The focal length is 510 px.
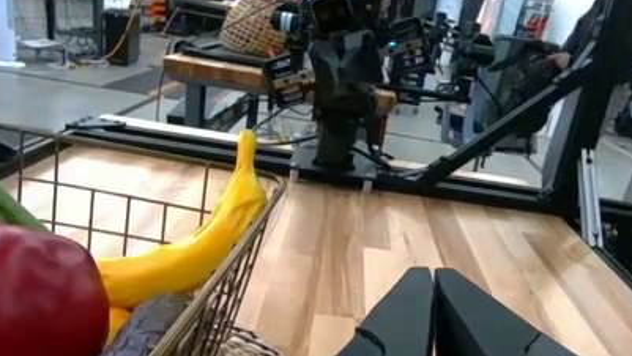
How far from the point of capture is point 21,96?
4.114 m

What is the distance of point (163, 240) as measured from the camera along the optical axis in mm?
516

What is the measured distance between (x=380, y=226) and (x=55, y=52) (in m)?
5.522

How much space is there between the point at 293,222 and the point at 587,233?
1.329 ft

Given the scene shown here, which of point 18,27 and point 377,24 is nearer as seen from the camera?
point 377,24

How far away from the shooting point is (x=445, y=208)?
71.3 cm

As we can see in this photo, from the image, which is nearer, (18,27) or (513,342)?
(513,342)

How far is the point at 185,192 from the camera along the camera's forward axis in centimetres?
65.1

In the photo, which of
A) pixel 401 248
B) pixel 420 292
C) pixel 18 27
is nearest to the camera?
pixel 420 292

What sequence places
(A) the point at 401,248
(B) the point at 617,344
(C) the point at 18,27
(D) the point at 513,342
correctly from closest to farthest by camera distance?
(D) the point at 513,342, (B) the point at 617,344, (A) the point at 401,248, (C) the point at 18,27

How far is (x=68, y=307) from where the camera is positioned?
0.785ft

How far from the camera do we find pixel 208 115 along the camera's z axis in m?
2.056

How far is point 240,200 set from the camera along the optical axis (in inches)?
13.01

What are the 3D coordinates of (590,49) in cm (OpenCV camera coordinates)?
(38.3, -18.1, 67.1)

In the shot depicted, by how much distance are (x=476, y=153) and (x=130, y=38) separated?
17.757 ft

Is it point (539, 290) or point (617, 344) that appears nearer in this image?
point (617, 344)

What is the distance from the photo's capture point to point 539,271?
21.80 inches

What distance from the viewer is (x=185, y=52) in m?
1.877

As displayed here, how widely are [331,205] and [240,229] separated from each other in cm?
35.3

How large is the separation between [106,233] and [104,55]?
18.170 ft

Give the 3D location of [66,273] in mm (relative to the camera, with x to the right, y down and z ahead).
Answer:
(-110, 43, 244)

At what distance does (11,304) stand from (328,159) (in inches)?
21.71

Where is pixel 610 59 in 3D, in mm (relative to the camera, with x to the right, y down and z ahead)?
(410, -167, 665)
